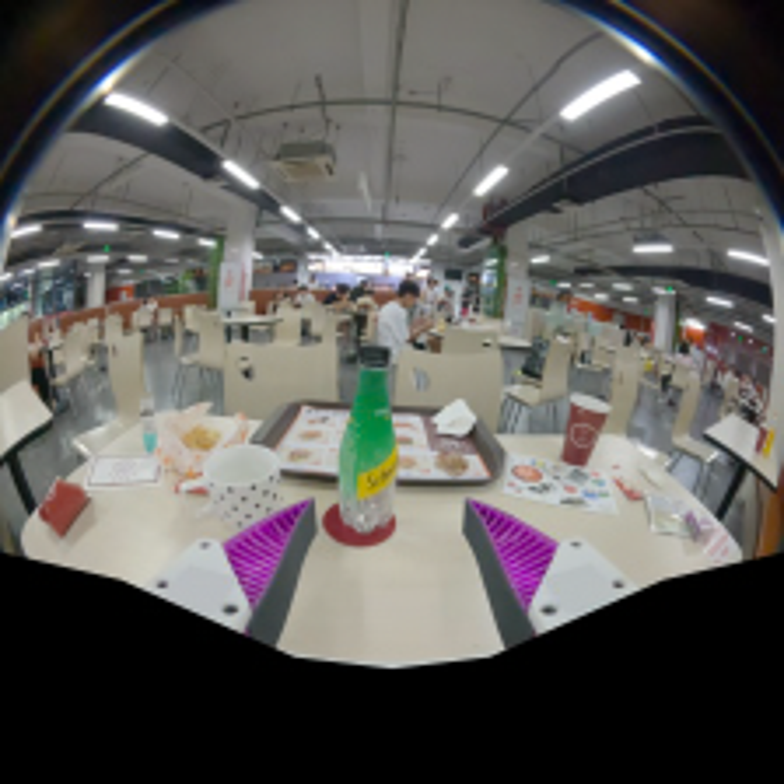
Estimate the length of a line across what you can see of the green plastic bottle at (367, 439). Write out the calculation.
Physical span ~ 4.9 cm
Edge pixels: (341, 439), (393, 439)
Span in pixels = 393 - 341 = 52 px
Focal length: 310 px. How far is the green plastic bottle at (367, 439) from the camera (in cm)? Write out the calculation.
Depth = focal length * physical span / span in pixels = 310 * 4.9 / 52 = 29.2 cm
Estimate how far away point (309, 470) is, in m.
0.422
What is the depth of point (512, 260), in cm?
631.9
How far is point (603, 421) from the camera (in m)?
0.469
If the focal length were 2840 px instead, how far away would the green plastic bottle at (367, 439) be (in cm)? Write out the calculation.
Depth = focal length * physical span / span in pixels = 2840 * 4.9 / 52 = 267.6 cm
